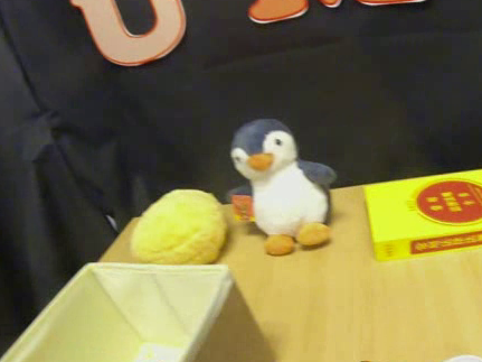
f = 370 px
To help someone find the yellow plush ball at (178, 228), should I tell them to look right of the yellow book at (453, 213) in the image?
No
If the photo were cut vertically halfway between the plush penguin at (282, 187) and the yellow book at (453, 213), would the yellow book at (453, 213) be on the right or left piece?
Right
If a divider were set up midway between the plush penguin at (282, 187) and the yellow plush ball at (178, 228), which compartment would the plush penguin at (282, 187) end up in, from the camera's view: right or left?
Right
